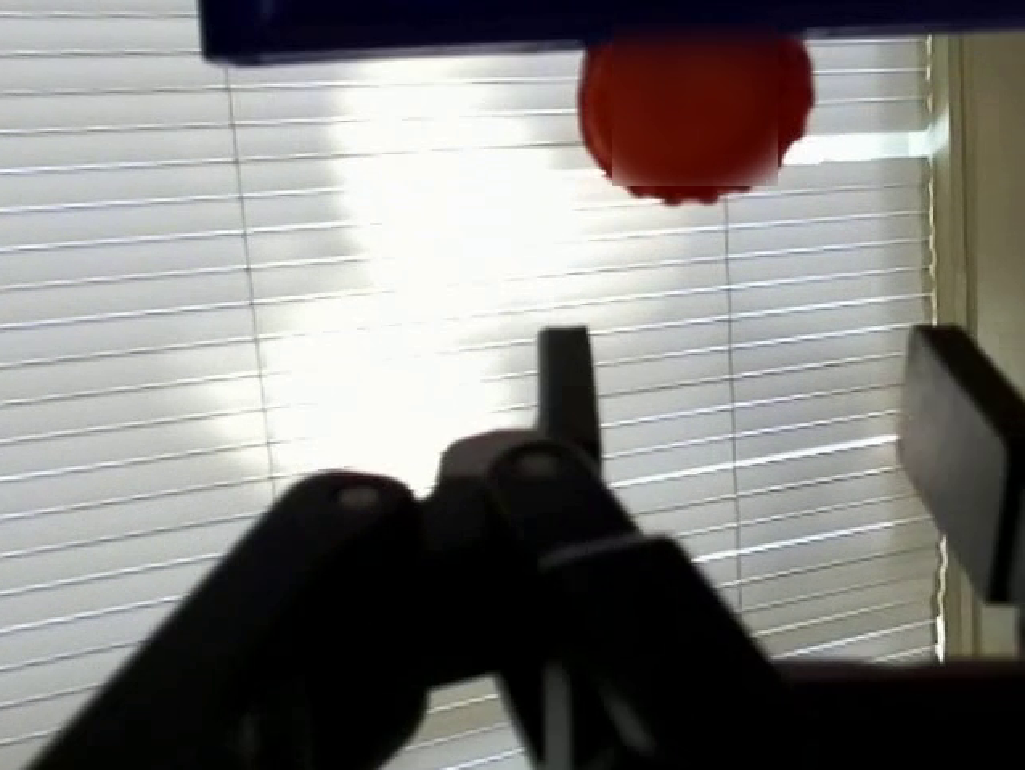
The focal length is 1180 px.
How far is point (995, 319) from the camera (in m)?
0.846
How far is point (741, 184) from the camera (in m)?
0.154
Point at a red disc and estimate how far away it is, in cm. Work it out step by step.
Position in the image: (698, 102)
Edge pixels: (581, 122), (809, 114)
Size in pixels = sqrt((809 - 581)^2 + (122 - 114)^2) = 228 px
Physical size ≈ 2.9 cm
Depth = focal length * physical size / size in pixels = 1180 * 2.9 / 228 = 15.0 cm
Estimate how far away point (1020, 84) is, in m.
0.830
